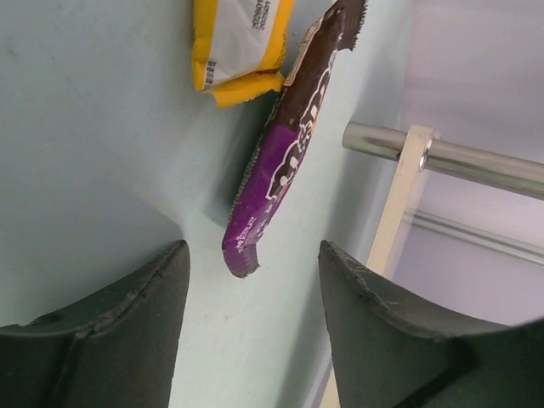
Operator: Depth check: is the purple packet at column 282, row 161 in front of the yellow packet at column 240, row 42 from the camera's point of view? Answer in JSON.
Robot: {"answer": false}
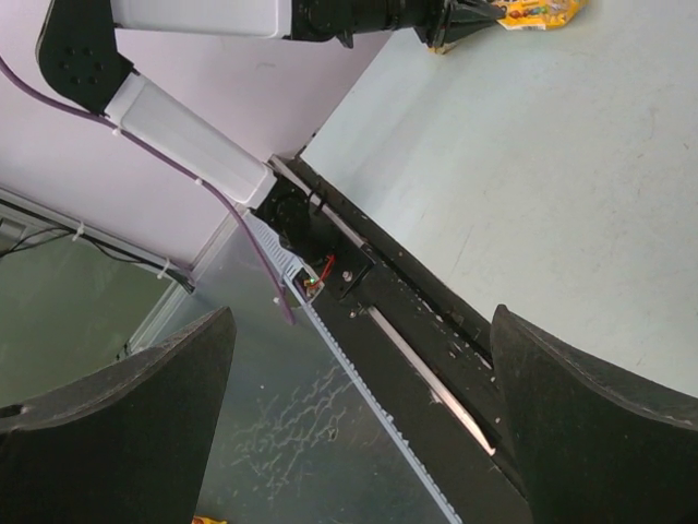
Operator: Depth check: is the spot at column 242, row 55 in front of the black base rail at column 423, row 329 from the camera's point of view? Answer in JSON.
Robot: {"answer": false}
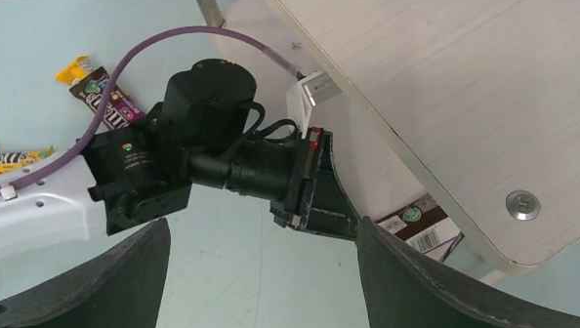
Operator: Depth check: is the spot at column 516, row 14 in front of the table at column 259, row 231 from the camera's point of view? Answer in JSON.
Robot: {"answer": true}
